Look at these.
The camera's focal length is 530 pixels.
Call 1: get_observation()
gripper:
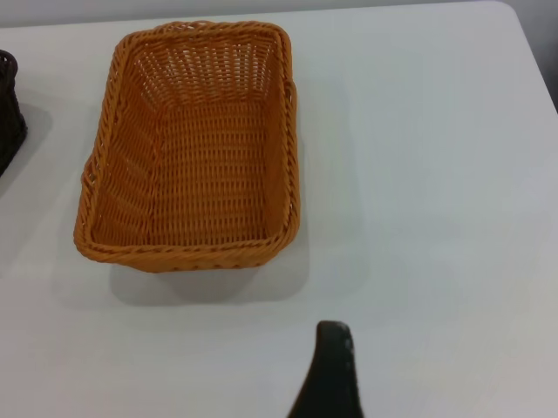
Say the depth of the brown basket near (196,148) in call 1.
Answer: ~0.606m
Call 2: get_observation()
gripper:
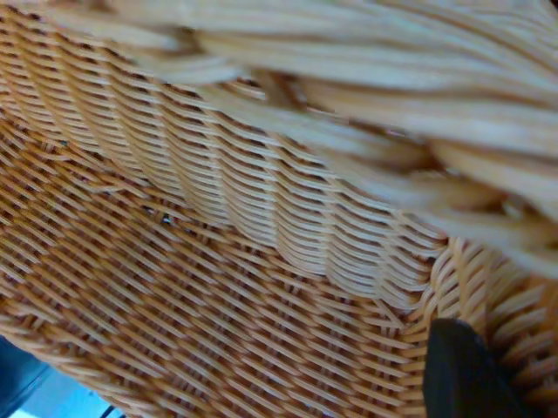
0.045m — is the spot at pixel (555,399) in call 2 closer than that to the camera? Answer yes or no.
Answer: No
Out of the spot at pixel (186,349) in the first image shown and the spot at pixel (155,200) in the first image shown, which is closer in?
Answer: The spot at pixel (186,349) in the first image shown
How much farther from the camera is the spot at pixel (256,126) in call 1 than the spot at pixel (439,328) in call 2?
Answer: 0.503m
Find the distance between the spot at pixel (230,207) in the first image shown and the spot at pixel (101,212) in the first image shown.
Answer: ~0.133m
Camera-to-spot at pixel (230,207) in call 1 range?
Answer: ~0.559m
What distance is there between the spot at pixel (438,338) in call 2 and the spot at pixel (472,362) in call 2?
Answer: ~0.010m
